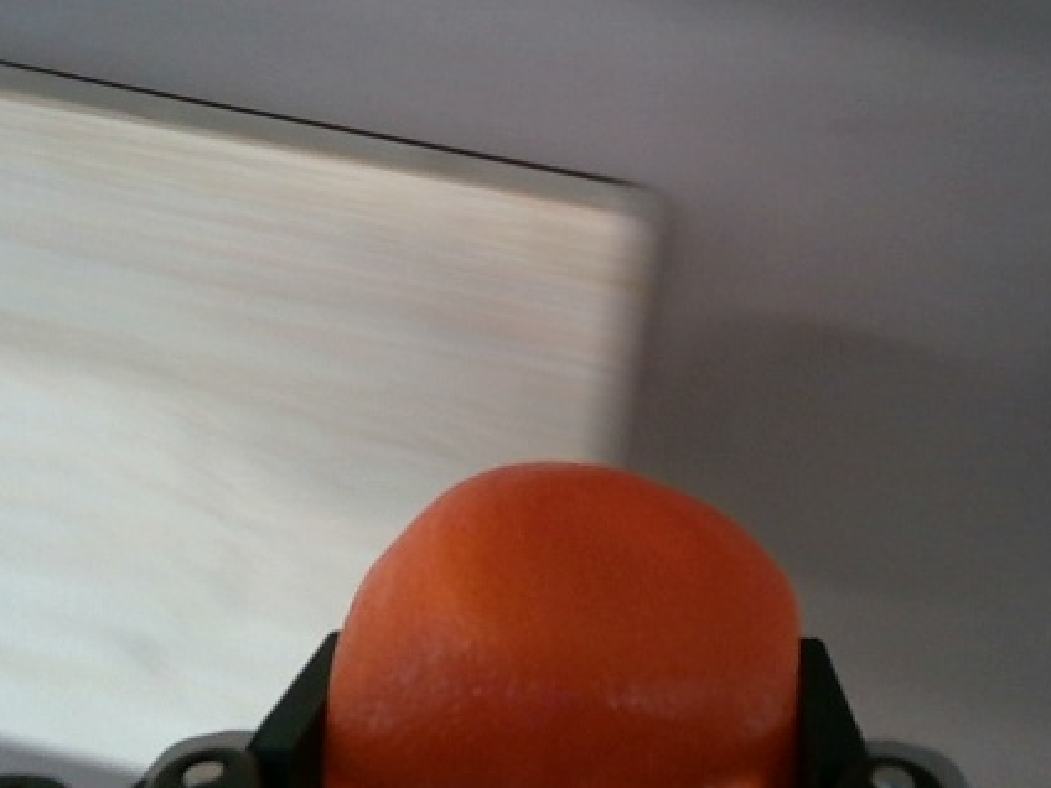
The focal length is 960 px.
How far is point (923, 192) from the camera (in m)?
0.20
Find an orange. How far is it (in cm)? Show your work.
Location: (558, 732)
Edges: (330, 697), (794, 697)
Span in pixels = 794 - 330 = 464 px
Real span ≈ 6.2 cm
Depth = focal length * real span / span in pixels = 960 * 6.2 / 464 = 12.8 cm
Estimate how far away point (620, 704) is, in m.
0.12
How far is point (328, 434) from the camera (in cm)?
23.3
